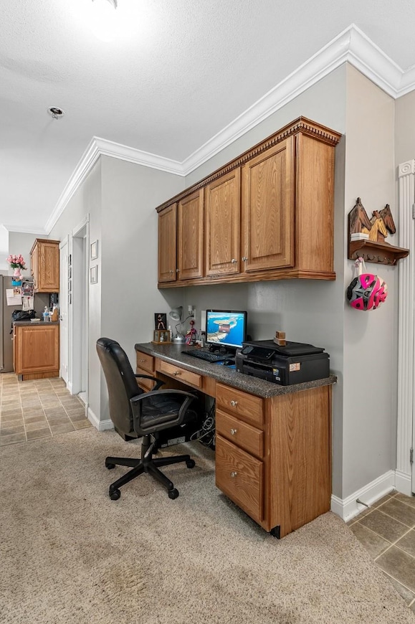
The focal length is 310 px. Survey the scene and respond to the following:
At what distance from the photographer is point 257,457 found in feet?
5.46

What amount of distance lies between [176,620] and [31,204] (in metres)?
5.68

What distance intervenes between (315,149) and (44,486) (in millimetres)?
2791

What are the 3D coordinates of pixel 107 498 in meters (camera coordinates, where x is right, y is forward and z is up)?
(-0.65, 2.03, -1.21)

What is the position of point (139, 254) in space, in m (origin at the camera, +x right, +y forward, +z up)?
(-0.72, 3.29, 0.61)

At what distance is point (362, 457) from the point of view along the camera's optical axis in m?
1.96

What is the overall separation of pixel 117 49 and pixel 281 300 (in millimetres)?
1894

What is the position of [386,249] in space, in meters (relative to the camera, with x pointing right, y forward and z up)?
(1.08, 1.91, 0.38)

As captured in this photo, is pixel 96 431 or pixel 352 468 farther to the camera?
pixel 96 431

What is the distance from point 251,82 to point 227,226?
0.99m

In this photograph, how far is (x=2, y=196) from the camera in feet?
15.7

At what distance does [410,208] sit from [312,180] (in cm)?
78

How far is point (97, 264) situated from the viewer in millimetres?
3172

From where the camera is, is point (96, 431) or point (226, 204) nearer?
point (226, 204)

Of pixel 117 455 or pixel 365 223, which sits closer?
pixel 365 223

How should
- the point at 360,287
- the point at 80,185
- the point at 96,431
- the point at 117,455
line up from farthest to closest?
the point at 80,185, the point at 96,431, the point at 117,455, the point at 360,287

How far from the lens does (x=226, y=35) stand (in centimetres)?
182

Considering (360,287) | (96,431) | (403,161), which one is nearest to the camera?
(360,287)

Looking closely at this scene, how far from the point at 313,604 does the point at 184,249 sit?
2.50m

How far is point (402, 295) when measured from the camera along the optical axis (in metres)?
2.11

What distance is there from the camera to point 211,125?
9.05 ft

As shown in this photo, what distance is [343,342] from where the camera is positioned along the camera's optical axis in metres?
1.82

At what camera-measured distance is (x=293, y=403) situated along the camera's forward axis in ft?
5.58
